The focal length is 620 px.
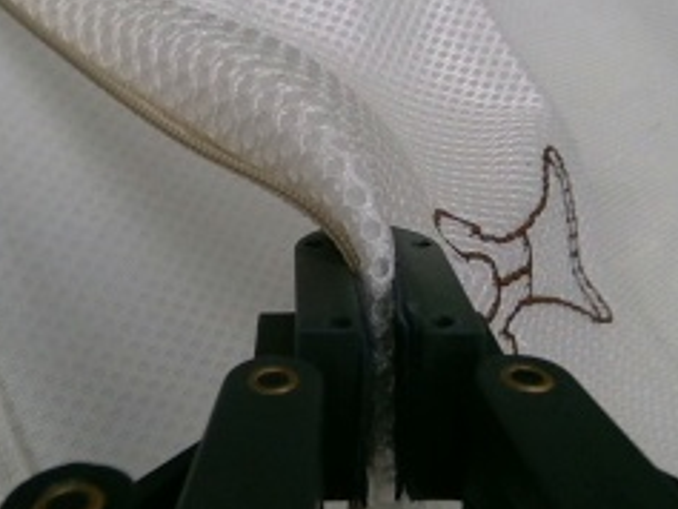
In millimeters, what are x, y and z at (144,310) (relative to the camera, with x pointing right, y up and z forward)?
(-47, -13, 149)

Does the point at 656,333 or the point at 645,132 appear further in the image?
the point at 645,132

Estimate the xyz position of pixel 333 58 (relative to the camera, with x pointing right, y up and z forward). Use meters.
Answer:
(-0.002, 0.064, 0.199)

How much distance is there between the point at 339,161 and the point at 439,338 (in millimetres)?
36

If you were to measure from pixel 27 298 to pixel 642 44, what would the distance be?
277 mm

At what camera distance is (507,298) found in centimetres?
20.2

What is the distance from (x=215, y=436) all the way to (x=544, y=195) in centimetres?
18.7

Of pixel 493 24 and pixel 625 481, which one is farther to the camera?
pixel 493 24

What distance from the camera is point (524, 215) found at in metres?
0.217

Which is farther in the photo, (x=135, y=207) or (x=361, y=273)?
(x=135, y=207)

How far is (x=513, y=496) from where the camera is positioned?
0.063m

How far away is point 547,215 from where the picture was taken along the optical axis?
8.73 inches

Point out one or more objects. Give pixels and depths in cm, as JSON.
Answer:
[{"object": "small brown outline emblem", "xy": [527, 258], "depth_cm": 21.1}]

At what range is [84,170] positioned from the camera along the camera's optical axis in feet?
0.499

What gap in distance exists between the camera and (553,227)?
0.221 metres

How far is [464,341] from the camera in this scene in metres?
0.077

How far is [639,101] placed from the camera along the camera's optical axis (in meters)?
0.270

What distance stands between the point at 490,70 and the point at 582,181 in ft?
0.179
